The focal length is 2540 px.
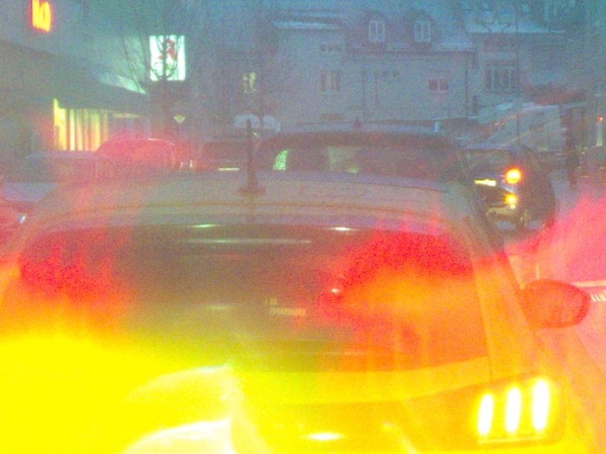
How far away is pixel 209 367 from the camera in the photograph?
18.0 ft

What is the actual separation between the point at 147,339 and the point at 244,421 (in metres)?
0.28

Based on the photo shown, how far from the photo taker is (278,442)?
17.6 ft

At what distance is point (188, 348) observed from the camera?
5.49 m

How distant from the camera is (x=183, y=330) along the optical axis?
5594 mm

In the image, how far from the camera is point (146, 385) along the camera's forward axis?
542cm

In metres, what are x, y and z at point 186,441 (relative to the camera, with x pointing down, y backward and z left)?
(0.45, -5.39, 0.25)

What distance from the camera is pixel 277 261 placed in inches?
227

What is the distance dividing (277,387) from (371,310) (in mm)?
327

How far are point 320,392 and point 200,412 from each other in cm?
26

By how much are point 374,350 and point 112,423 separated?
578mm

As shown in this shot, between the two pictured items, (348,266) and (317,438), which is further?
(348,266)

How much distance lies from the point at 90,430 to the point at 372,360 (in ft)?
2.01

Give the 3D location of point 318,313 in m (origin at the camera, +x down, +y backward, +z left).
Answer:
(0.19, -5.48, -0.03)

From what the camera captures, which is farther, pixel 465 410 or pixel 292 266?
pixel 292 266

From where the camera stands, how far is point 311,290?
5724 mm

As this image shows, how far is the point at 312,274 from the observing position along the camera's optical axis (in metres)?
5.77

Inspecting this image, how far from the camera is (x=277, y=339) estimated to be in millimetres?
5581

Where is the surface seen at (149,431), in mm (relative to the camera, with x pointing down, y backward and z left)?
(431, -5414, 324)

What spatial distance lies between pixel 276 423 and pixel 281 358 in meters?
0.15
